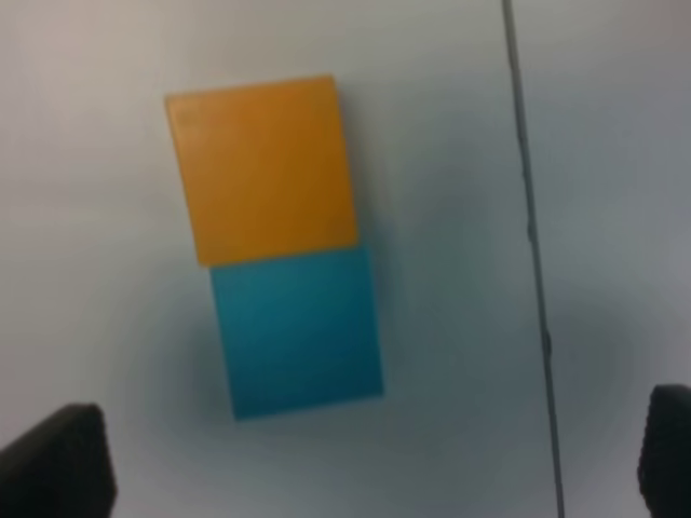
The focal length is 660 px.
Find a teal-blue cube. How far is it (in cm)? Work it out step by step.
Pixel: (270, 326)
Edges: (224, 344), (375, 319)
Size in pixels = √((375 - 224)² + (344 - 319)²) = 153 px
Physical size ≈ 4.2 cm
Distance = focal length × physical size / size in pixels = 660 × 4.2 / 153 = 18.1 cm
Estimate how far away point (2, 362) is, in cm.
19.8
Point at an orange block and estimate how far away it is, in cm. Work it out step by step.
Pixel: (294, 173)
Edges: (250, 87), (275, 256)
Size in pixels = √((275 - 250)² + (256 - 87)²) = 171 px
Physical size ≈ 4.4 cm
Distance = focal length × physical size / size in pixels = 660 × 4.4 / 171 = 17.0 cm
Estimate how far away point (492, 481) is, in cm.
23.0
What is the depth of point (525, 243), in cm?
21.6
